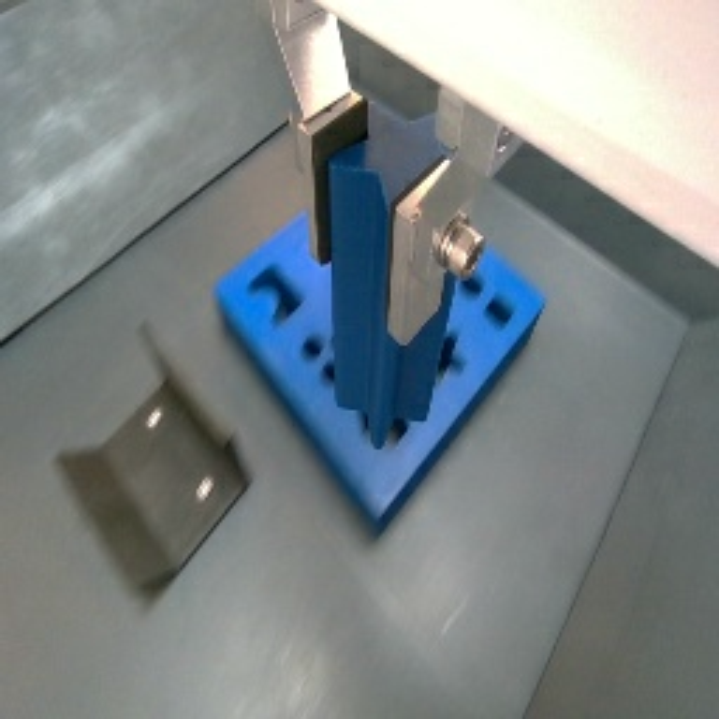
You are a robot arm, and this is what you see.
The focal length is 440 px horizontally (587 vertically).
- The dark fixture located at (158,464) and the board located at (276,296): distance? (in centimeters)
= 16.5
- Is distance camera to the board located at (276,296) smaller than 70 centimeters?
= Yes
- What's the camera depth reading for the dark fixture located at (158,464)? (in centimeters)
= 38.9
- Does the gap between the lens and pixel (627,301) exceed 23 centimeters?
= Yes
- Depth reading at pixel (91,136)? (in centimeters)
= 47.9
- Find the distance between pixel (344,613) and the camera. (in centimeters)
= 34.7
